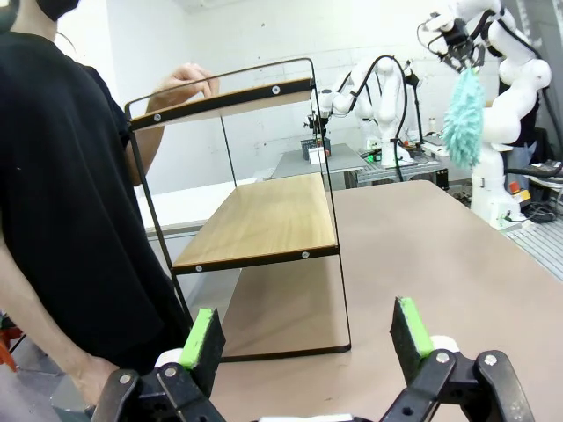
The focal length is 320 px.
### How far back from the lens is the spot at (481, 255)? A rough figure will do.
about 544mm

### what depth is the spot at (354, 38) at
A rough figure will do.
about 3024mm

### Give me the depth of the spot at (413, 14). A rough figure will do.
about 2898mm

### What is the true 3D distance from the spot at (409, 310) to the spot at (354, 38)? A rough figure will do.
about 3578mm

